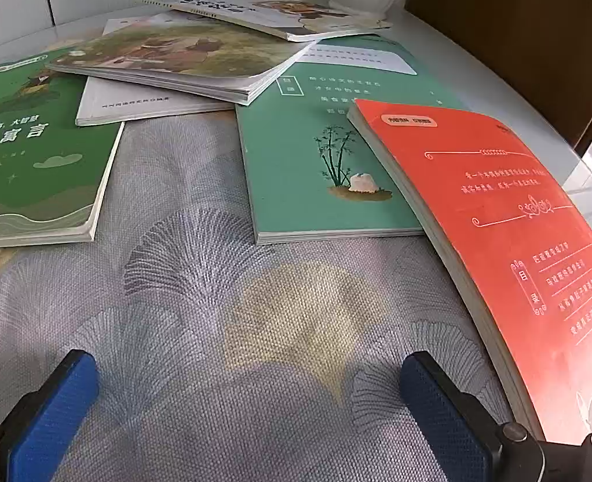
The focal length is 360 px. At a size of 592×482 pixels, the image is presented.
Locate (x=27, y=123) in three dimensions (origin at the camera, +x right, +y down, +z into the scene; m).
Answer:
(-0.157, -0.073, 0.162)

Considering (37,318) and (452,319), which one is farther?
(452,319)

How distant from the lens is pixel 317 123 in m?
0.183

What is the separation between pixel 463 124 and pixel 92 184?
211 millimetres

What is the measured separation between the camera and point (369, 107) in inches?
7.34

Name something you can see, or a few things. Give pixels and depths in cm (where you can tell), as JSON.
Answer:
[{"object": "teal book", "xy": [313, 155], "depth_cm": 16.8}, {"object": "orange-red book", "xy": [516, 241], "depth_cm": 14.8}, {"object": "brown cabinet", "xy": [533, 15]}, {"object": "picture book", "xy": [185, 55], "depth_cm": 20.4}, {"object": "green book", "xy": [0, 161], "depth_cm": 14.0}]

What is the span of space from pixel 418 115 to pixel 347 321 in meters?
0.135

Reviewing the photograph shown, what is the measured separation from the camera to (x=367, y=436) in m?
0.101

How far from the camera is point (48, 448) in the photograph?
60 millimetres

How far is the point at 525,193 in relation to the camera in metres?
0.174

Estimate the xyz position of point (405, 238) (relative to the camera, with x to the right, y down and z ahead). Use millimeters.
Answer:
(48, -1, 152)

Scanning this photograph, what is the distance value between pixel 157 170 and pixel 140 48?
0.428ft

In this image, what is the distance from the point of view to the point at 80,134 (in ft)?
0.523

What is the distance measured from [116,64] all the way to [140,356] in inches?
7.27

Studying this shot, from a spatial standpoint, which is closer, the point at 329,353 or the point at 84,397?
the point at 84,397

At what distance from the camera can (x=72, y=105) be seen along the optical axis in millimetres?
176

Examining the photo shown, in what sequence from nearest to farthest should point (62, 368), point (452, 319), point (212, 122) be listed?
1. point (62, 368)
2. point (452, 319)
3. point (212, 122)

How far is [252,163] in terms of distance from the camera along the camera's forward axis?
0.520 ft
